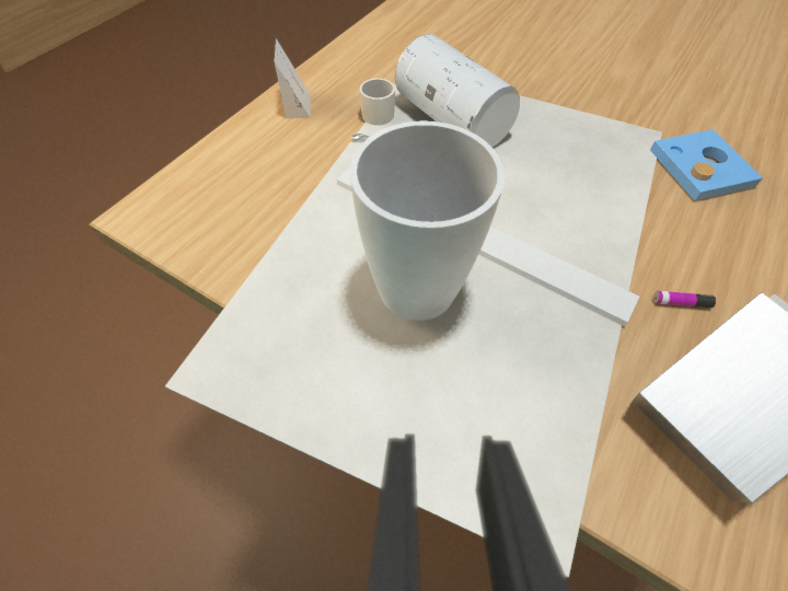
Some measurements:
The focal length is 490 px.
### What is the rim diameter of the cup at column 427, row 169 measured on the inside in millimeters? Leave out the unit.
84

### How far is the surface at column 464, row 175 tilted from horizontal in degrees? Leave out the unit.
86

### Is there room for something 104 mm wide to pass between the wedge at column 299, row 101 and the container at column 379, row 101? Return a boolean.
False

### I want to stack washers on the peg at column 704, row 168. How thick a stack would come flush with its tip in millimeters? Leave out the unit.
7

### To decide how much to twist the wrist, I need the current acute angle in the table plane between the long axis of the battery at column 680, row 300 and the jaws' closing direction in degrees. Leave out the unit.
4

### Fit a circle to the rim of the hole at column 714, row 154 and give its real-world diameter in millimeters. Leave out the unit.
24

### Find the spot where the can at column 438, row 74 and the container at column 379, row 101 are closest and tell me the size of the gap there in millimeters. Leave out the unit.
6

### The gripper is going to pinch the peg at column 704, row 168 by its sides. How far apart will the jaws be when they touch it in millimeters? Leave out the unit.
18

